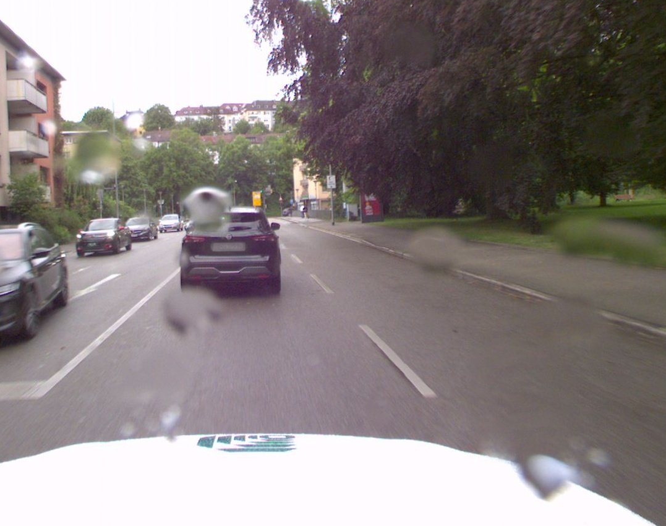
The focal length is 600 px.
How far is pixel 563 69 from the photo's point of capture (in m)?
20.4

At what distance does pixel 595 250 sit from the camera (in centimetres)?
1484

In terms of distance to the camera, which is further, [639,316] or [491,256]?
[491,256]

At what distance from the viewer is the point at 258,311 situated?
9.21 metres

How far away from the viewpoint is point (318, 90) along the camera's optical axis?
25509 millimetres

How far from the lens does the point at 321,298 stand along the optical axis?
10.3m

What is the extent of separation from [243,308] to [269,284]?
83 centimetres

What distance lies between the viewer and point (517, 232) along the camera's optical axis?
71.6ft

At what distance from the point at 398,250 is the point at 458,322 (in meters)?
11.5

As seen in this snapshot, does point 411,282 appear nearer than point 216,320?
No

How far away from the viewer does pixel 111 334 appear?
723cm

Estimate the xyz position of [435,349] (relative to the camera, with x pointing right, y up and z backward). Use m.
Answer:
(1.03, -0.90, -6.85)

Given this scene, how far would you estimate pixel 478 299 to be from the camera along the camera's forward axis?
33.8 feet

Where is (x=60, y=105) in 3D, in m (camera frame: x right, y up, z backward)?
(-19.51, 11.02, -39.49)

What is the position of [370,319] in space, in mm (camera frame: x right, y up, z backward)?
(444, -739, -8513)

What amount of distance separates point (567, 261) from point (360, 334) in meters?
8.19

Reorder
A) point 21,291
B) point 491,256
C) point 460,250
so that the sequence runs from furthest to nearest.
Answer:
point 460,250
point 491,256
point 21,291

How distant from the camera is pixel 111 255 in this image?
880 inches

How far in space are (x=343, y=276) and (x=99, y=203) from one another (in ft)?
144

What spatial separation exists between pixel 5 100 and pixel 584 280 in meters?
29.8

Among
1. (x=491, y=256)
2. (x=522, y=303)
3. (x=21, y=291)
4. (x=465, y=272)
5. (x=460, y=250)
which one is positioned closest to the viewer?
(x=21, y=291)

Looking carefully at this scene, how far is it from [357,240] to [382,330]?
61.7 ft

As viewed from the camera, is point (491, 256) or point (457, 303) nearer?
point (457, 303)
